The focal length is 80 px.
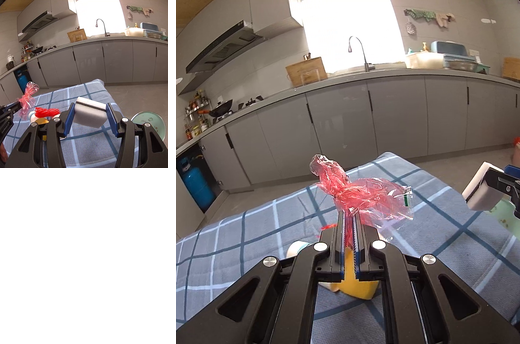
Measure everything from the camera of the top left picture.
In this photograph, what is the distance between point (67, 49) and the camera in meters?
1.12

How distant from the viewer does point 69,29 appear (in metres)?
1.43

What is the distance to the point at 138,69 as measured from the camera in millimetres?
966

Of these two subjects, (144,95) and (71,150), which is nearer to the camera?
(71,150)

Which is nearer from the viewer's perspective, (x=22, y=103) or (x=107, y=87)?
(x=22, y=103)

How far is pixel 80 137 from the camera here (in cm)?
21.1

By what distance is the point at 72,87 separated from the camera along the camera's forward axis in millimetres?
480

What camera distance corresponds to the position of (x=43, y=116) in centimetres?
24.8

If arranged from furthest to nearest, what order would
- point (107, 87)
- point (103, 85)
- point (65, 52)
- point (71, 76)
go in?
point (71, 76) > point (107, 87) > point (65, 52) > point (103, 85)

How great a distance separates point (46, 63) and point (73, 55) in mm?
596

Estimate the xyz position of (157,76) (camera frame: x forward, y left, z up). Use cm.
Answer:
(89.5, -118.8, 13.8)

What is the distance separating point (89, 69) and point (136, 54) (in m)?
0.73

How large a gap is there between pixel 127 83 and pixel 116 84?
0.19 metres

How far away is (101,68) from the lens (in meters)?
1.15

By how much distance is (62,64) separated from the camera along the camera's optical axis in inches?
50.63

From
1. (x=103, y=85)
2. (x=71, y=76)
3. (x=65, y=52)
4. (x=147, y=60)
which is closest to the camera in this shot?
(x=103, y=85)

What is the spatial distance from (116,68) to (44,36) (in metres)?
1.89

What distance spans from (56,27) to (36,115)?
77.20 inches

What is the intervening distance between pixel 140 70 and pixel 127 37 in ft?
1.69

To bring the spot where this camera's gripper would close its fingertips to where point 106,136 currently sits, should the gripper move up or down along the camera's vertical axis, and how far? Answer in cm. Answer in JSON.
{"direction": "down", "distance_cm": 11.8}

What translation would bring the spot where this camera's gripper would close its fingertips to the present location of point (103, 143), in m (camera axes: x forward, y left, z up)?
(0.047, -0.041, -0.131)

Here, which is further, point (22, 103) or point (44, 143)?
point (44, 143)

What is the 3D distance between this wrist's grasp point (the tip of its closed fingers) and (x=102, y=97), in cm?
24.0

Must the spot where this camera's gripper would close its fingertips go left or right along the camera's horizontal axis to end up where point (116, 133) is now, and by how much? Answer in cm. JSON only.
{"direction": "right", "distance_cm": 1.9}

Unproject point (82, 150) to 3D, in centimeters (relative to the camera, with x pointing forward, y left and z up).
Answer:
(16.9, 0.8, -18.8)

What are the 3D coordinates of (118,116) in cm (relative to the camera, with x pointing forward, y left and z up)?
(8.1, -4.0, -3.7)

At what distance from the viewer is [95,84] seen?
47.9cm
